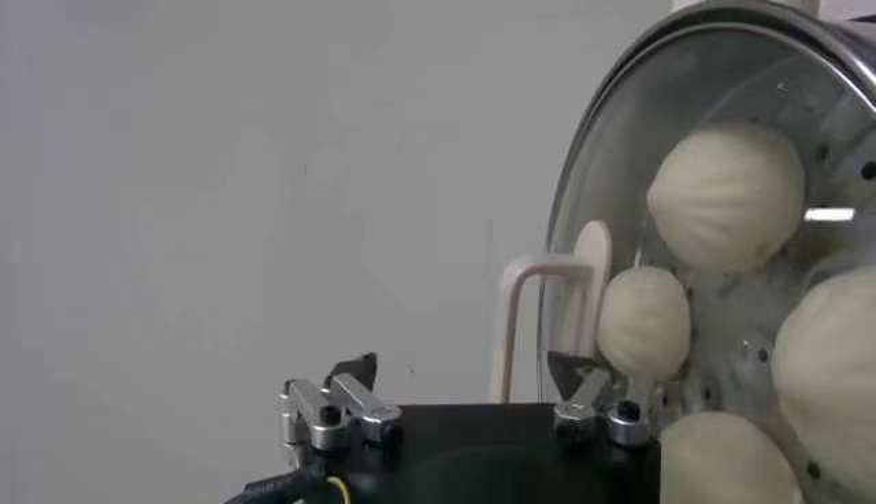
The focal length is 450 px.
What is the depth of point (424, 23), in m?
0.498
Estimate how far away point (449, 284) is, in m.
0.536
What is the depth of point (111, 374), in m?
0.503
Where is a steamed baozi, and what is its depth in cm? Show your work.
Position in the image: (726, 193)
Opposite edges: (678, 143), (781, 246)
Apparent span = sqrt((781 - 678)**2 + (246 - 143)**2) = 146 px
Physical span ~ 6.7 cm
Distance from the camera = focal length * physical span / apparent span = 450 * 6.7 / 146 = 20.7 cm
